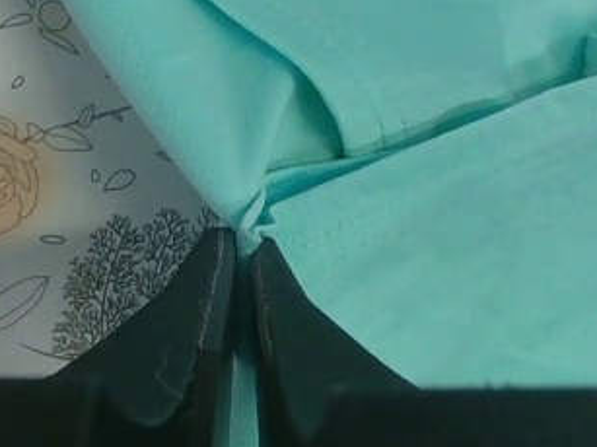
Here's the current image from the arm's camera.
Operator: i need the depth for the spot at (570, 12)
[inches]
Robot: The spot at (570, 12) sits about 10 inches away.
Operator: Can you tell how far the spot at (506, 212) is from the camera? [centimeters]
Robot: It's roughly 21 centimeters from the lens.
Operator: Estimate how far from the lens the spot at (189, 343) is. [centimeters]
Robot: I'd estimate 9 centimeters.
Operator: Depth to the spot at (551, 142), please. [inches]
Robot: The camera is 8 inches from the spot at (551, 142).
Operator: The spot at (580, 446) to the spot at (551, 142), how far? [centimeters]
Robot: Around 19 centimeters.
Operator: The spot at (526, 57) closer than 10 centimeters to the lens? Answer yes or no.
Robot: No
